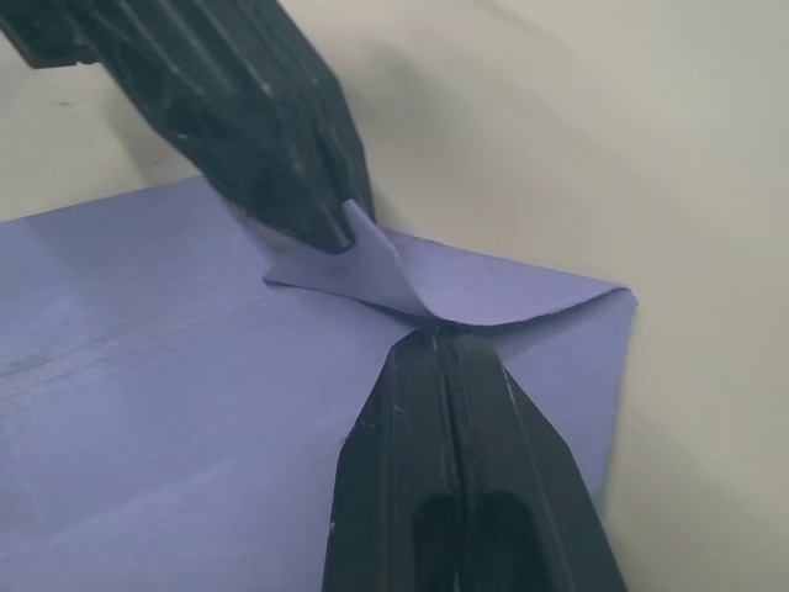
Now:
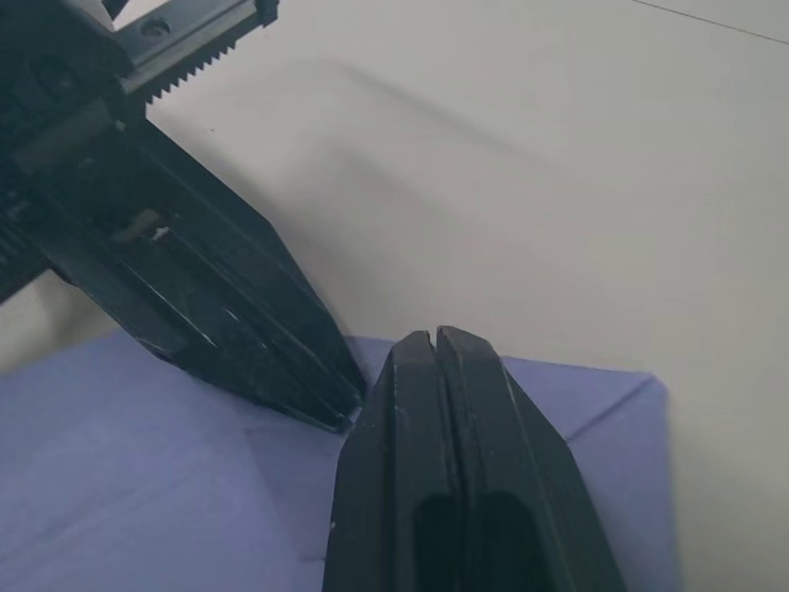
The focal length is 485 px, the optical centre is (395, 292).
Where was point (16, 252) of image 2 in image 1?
moved
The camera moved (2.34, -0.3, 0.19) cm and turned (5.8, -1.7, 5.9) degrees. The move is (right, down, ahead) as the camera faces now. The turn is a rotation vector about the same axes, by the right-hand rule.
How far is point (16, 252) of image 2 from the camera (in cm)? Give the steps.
Match in image 1: it moved, so can't triangulate
Depth ≈ 9.5 cm
